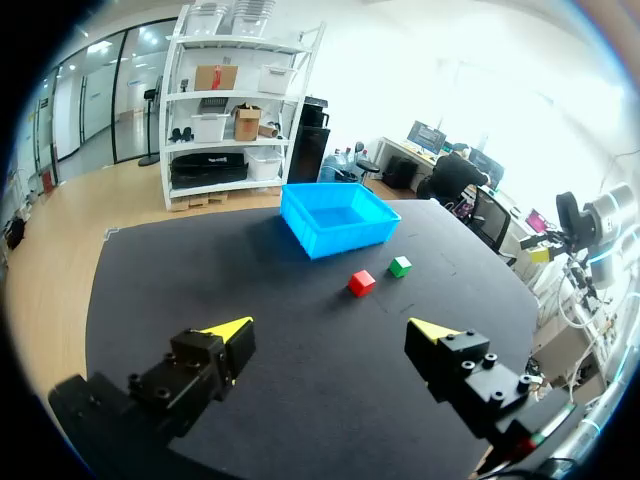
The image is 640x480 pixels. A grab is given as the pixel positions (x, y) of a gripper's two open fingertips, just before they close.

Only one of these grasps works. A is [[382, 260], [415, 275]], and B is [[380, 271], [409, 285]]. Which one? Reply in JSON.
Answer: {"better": "A", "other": "misses"}

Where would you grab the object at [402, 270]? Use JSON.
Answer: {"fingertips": [[387, 261], [410, 276]]}

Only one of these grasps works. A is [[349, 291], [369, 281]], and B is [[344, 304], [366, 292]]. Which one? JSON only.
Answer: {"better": "A", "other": "finger_hits_object"}

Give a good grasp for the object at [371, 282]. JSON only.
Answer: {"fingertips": [[349, 275], [372, 297]]}

